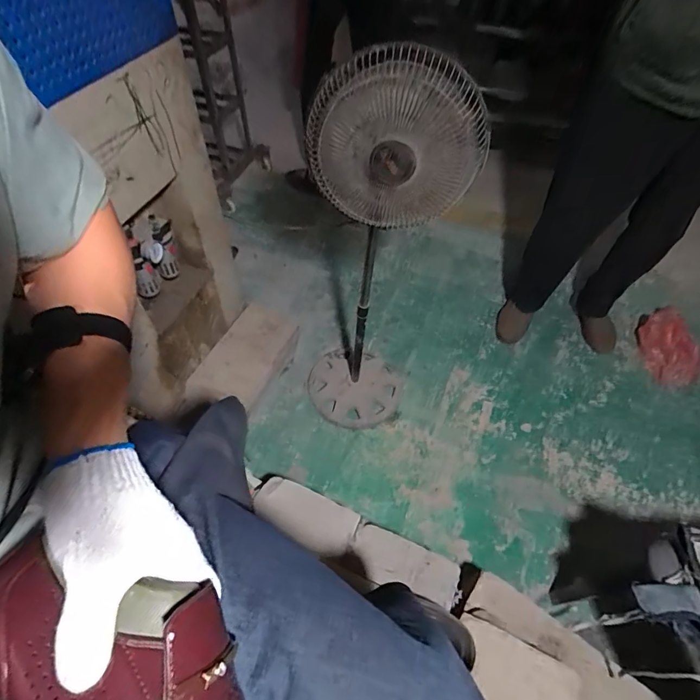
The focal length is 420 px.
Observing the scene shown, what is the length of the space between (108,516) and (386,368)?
1.137 meters

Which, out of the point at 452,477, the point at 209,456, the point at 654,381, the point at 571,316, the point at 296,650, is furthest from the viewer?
the point at 571,316

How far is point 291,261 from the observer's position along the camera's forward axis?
65.74 inches

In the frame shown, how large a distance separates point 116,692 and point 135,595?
0.048 m

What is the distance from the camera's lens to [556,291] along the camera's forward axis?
1.618 meters

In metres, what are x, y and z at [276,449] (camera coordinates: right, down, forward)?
(-0.213, 0.289, 1.221)

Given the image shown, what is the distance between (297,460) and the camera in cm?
121.2

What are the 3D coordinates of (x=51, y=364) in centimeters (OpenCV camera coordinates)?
(-22.2, 1.1, 31.3)

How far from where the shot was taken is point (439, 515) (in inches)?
44.57

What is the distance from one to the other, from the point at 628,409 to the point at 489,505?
1.978 ft

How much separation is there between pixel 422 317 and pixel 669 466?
87.8cm

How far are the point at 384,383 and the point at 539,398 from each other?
0.512 metres

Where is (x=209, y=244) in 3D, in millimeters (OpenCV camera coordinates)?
(-376, -282, 1123)

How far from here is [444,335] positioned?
1.486m

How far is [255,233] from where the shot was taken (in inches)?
70.73

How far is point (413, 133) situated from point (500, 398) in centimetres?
101.0

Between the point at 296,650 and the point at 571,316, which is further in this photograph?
the point at 571,316

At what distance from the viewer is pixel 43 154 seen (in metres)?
0.290

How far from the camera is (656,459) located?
4.205 ft

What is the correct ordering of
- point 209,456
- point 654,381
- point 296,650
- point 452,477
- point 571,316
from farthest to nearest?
point 571,316
point 654,381
point 452,477
point 209,456
point 296,650

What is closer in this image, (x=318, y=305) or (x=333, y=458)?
(x=333, y=458)

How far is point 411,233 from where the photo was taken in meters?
1.824

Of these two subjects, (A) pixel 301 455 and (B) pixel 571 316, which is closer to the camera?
(A) pixel 301 455
